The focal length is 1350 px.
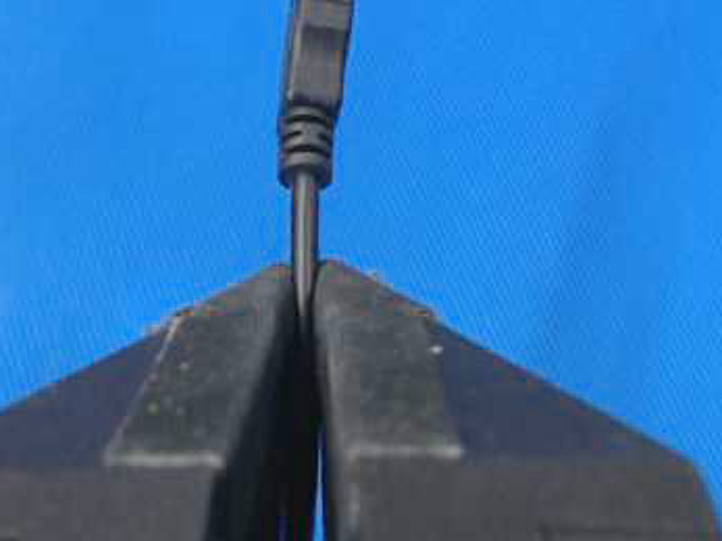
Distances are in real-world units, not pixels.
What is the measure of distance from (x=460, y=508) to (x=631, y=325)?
17.8 centimetres

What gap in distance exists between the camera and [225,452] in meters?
0.10

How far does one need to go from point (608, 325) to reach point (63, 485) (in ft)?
0.60

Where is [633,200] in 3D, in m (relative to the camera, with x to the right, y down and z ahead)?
(0.054, -0.014, 0.272)

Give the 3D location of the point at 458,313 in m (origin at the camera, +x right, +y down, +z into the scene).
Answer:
(0.018, 0.008, 0.256)

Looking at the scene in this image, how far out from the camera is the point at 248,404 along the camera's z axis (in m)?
0.11

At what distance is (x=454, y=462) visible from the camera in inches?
3.69

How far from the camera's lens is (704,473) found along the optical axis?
9.69 inches

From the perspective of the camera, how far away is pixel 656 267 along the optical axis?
0.871 ft

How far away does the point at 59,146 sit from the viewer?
0.26 meters

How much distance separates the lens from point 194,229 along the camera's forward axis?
258mm

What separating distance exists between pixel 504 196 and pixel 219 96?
0.200 feet

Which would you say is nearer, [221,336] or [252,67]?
[221,336]

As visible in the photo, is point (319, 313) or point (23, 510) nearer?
point (23, 510)

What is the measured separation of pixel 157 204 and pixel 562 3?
101mm

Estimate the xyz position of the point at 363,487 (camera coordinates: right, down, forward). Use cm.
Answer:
(0.0, 1.5, 9.3)

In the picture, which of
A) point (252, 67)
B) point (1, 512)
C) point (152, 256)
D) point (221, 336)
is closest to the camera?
point (1, 512)

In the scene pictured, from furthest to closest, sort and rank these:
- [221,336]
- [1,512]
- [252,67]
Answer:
1. [252,67]
2. [221,336]
3. [1,512]

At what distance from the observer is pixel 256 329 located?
12.4cm

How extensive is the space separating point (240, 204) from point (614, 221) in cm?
7.4

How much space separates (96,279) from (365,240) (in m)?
0.05

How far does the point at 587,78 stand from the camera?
0.28 m

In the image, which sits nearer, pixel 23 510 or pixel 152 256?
pixel 23 510
